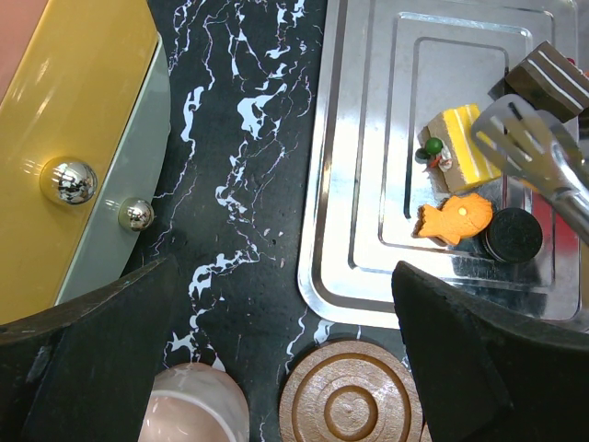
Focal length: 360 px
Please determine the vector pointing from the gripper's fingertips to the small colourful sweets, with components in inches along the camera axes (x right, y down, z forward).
5.4, -0.9, 5.5

